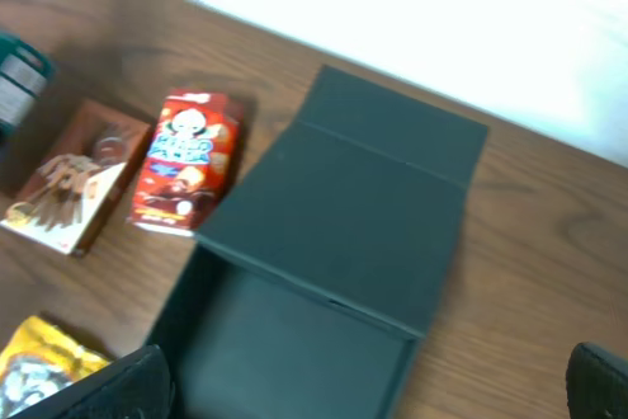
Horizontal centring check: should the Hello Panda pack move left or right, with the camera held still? right
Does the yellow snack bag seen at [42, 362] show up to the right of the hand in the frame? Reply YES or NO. NO.
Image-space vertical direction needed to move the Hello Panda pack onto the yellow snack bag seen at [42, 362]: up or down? down
